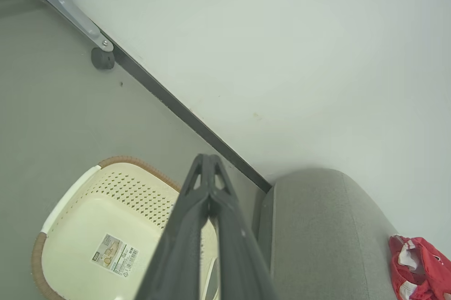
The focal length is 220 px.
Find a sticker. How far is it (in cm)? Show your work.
Location: (115, 255)
Edges: (98, 247), (133, 264)
Apparent span = sqrt((133 - 98)^2 + (264 - 247)^2) = 39 px
True span: about 8.3 cm
Distance from the camera = focal length * true span / apparent span = 220 * 8.3 / 39 = 46.8 cm
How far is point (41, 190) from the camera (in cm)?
41.9
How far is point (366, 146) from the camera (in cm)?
66.5
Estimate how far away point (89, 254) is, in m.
0.438
